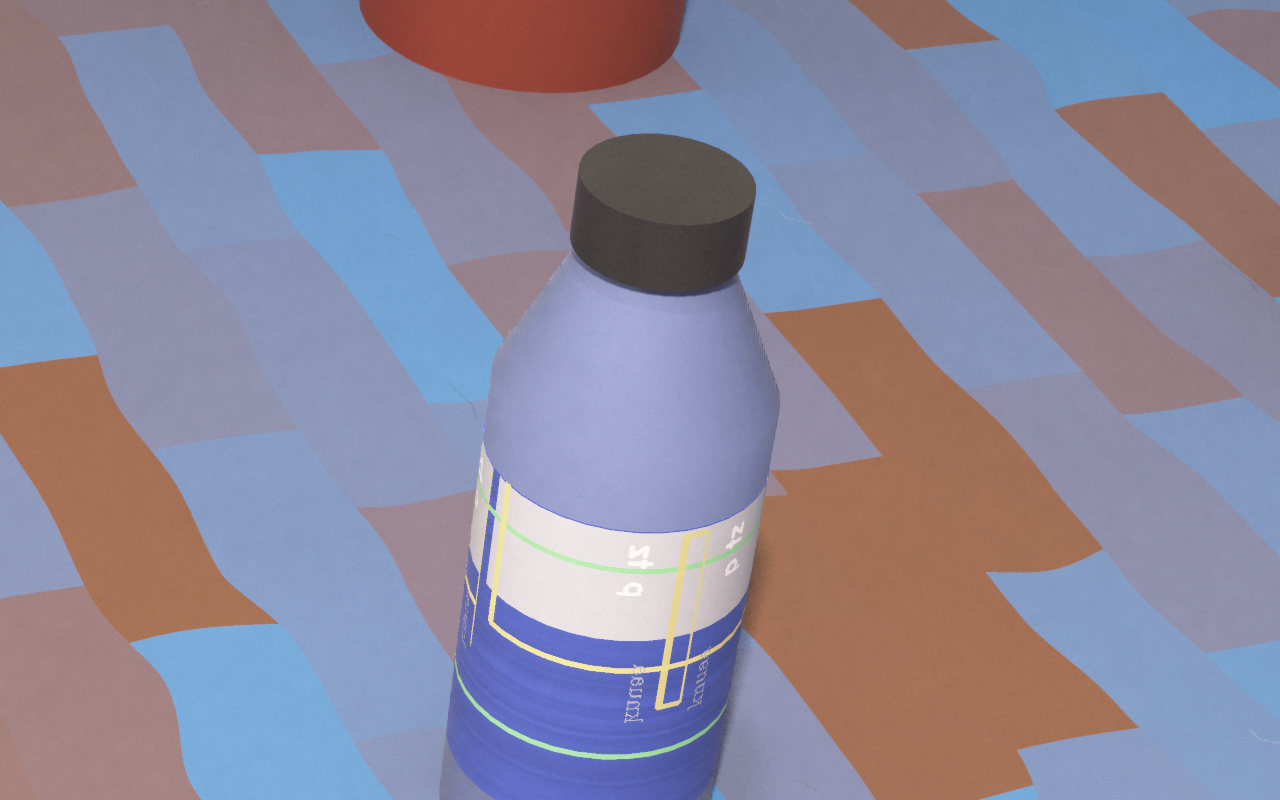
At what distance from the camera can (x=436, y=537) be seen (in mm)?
757

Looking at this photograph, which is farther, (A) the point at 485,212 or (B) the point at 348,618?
(A) the point at 485,212

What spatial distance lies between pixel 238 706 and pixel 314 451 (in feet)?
0.289

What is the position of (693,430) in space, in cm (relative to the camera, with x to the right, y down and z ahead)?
(0.9, 0.5, 62.1)

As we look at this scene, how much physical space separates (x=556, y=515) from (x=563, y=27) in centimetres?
30.2

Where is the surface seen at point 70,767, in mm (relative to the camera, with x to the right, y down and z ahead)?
(-105, 68, 682)

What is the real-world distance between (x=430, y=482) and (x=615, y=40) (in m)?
0.184

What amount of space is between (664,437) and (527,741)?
0.228 feet

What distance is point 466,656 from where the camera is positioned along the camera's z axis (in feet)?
2.174

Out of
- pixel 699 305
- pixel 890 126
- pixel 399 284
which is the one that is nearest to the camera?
pixel 699 305

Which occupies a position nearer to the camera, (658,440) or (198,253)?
(658,440)

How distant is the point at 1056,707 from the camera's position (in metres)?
0.736

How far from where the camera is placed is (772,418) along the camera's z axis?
0.636 metres

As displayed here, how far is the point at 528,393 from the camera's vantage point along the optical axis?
626mm

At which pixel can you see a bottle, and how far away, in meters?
[618, 496], 0.624 meters

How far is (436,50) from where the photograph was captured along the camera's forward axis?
91.8 centimetres

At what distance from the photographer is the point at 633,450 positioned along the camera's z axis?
2.033 feet

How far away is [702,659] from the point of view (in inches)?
25.64
